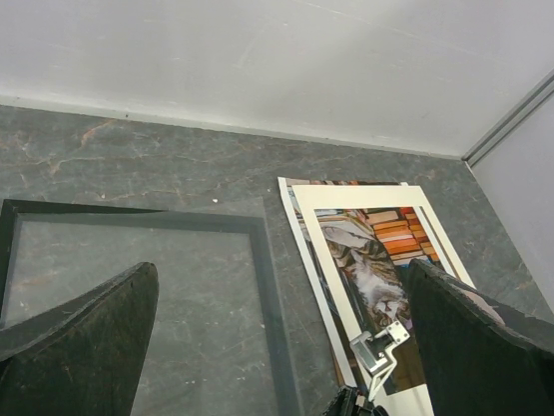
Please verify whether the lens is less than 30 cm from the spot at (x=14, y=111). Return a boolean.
false
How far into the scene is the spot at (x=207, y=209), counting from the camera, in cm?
approx. 63.9 cm
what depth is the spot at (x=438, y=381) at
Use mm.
approx. 116 mm
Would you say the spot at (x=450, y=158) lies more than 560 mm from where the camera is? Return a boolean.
true
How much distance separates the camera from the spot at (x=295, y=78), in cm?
approx. 73.1 cm
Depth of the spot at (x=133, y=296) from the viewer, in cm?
approx. 12.4 cm
